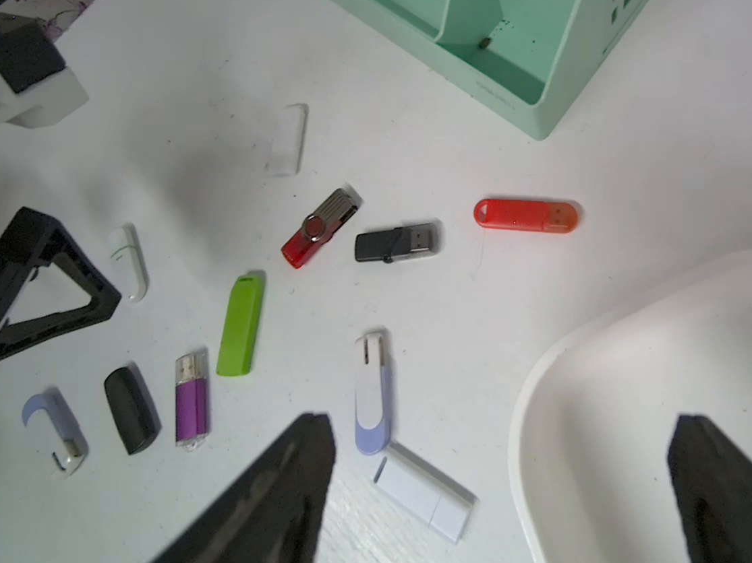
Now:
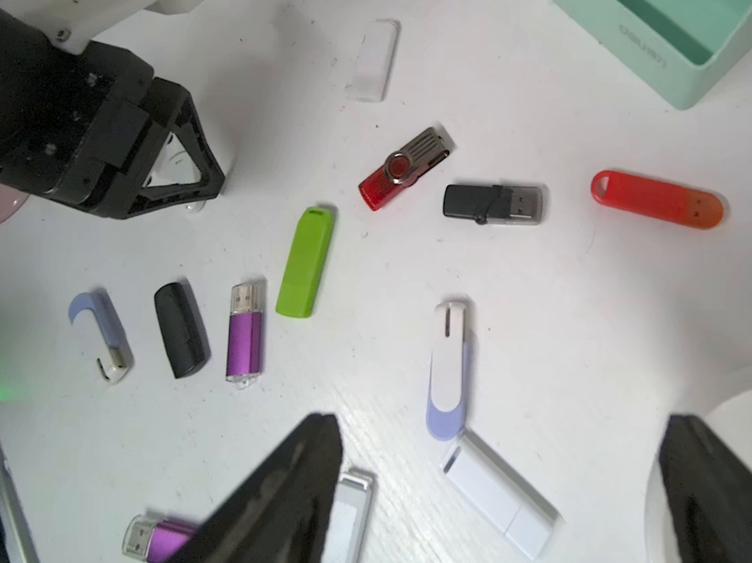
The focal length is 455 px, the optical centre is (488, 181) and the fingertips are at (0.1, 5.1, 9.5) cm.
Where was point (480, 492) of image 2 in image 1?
[406, 493]
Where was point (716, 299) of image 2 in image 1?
[580, 287]
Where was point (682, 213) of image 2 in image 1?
[547, 222]
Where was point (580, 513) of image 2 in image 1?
[492, 492]
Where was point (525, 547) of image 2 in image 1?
[448, 531]
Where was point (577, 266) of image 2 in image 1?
[471, 282]
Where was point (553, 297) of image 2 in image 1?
[453, 312]
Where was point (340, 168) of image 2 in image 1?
[265, 237]
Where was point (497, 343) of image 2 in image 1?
[411, 362]
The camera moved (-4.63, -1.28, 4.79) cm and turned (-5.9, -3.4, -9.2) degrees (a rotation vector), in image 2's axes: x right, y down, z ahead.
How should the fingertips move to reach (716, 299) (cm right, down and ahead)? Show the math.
Same point in image 1: (580, 287)
Lens distortion: small
Without the rotation = (580, 287) rotated by (5.9, 3.4, 9.2) degrees = (592, 255)
Shift in x = 592 - 716 = -124 px
Pixels from centre = 592 - 488 = 104 px
Depth = (focal length × move right - pixels from centre × move ahead) / shift = (455 × (-4.63) - 104 × 4.79) / (-124) = (-2106.65 - 498.16) / (-124) = -2604.81 / (-124) = 21.0 cm
Right of the camera ≈ 10.5 cm
Down from the camera ≈ 5.1 cm
From the fingertips = (right, down, depth) - fingertips = (10.5, 5.1, 21.0) - (0.1, 5.1, 9.5) = (10.4, 0.0, 11.5) cm
Between the fingers? no
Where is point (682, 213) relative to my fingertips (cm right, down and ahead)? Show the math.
Same point in image 1: (547, 222)
Lens distortion: small
Without the rotation = (547, 222) rotated by (5.9, 3.4, 9.2) degrees = (571, 186)
Shift in x = 571 - 682 = -111 px
Pixels from centre = 571 - 488 = 83 px
Depth = (focal length × move right - pixels from centre × move ahead) / shift = (455 × (-4.63) - 83 × 4.79) / (-111) = (-2106.65 - 397.57) / (-111) = -2504.22 / (-111) = 22.6 cm
Right of the camera = (x - centre x) × depth / focal length = (682 - 488) × 22.6 / 455 = 9.6 cm
Down from the camera = (y - centre y) × depth / focal length = (213 - 181) × 22.6 / 455 = 1.6 cm
From the fingertips = (right, down, depth) - fingertips = (9.6, 1.6, 22.6) - (0.1, 5.1, 9.5) = (9.5, -3.5, 13.1) cm
Between the fingers? no
